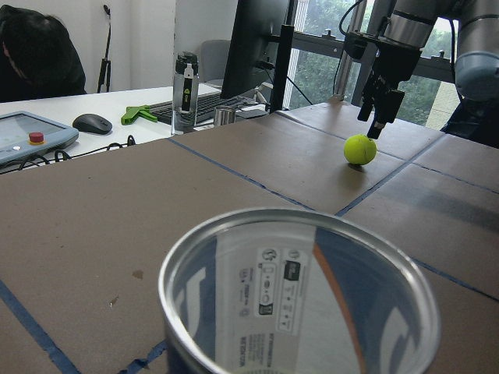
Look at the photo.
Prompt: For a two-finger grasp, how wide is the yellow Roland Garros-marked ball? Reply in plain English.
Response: Just about 64 millimeters.

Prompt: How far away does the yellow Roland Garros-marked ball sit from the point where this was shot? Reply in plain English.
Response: Somewhere near 748 millimeters.

